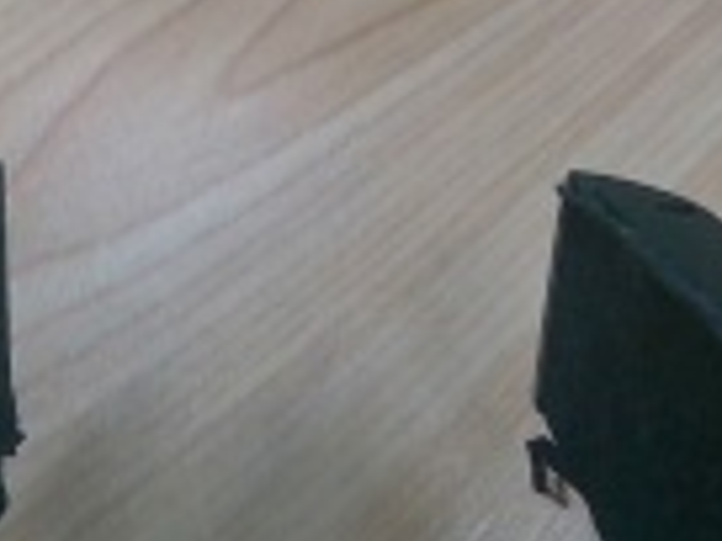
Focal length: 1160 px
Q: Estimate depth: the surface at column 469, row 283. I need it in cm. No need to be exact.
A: It's 14 cm away.
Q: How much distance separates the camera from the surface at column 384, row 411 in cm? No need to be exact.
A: That's 13 cm.
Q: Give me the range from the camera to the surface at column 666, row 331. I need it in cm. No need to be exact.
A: Depth: 9 cm.
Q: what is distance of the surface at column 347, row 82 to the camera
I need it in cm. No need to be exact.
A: Approximately 15 cm.
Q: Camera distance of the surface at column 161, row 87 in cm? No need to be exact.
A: Somewhere near 14 cm.
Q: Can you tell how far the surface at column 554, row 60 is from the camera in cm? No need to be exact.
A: The camera is 16 cm from the surface at column 554, row 60.
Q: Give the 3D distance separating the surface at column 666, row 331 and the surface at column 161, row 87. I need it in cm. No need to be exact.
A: Approximately 8 cm.
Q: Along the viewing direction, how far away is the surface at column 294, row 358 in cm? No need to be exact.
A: 13 cm from the camera.
